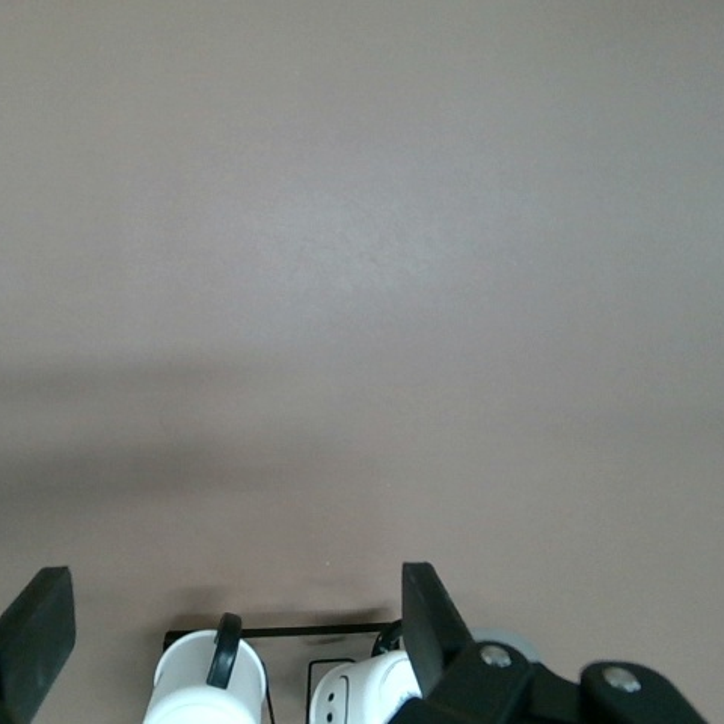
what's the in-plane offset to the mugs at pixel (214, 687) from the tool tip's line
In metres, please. Left by 0.032 metres, then down by 0.202 metres.
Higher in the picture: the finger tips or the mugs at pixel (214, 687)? The finger tips.
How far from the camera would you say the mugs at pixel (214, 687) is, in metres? Roughly 0.420 metres.
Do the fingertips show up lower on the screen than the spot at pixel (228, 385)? Yes.
